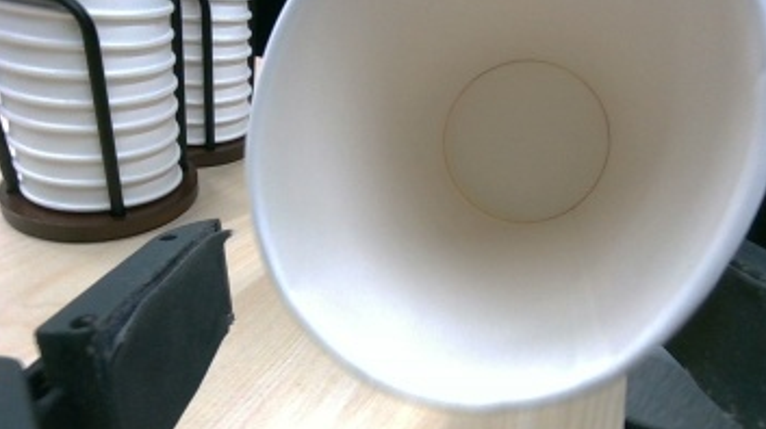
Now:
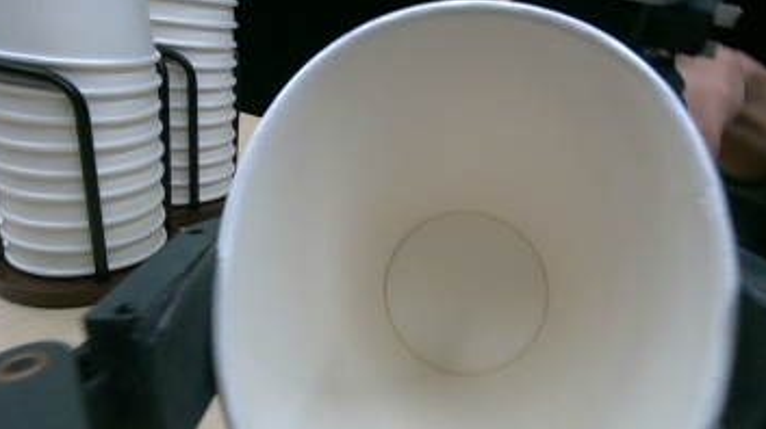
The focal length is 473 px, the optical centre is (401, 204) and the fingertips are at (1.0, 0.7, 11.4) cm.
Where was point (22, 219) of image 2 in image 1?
[35, 151]
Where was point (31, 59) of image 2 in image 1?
out of view
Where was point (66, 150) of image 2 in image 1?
[75, 77]
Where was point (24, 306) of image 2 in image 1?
[41, 239]
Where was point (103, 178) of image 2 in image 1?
[115, 109]
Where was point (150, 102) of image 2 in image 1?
[162, 30]
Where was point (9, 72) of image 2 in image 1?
out of view
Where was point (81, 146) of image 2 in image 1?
[91, 73]
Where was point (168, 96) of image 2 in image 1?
[181, 27]
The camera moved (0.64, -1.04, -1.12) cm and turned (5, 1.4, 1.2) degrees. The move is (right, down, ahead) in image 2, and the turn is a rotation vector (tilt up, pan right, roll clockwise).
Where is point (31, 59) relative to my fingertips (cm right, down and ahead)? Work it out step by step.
In image 1: out of view, so can't triangulate
Estimated depth ≈ 21.6 cm
Right of the camera ≈ -17.1 cm
Down from the camera ≈ -6.7 cm
Offset = (right, down, depth) − fingertips = (-17.1, -6.7, 21.6) − (1.0, 0.7, 11.4) = (-18.1, -7.4, 10.2) cm
Between the fingers? no
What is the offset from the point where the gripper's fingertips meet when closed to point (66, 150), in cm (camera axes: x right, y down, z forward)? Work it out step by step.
In image 1: (75, 77)
Lens distortion: small
Corrected for the turn = (75, 77) rotated by (-5, -1.4, -1.2) degrees = (62, 125)
Parallax in y = 125 − 150 = -25 px
Pixels from centre = 125 − 204 = -79 px
Depth = (focal length × move down − pixels from centre × move ahead) / parallax = (473 × (-1.04) − (-79) × (-1.12)) / (-25) = (-491.92 − 88.48) / (-25) = -580.4 / (-25) = 23.2 cm
Right of the camera ≈ -16.6 cm
Down from the camera ≈ -2.7 cm
Offset = (right, down, depth) − fingertips = (-16.6, -2.7, 23.2) − (1.0, 0.7, 11.4) = (-17.6, -3.4, 11.8) cm
Between the fingers? no
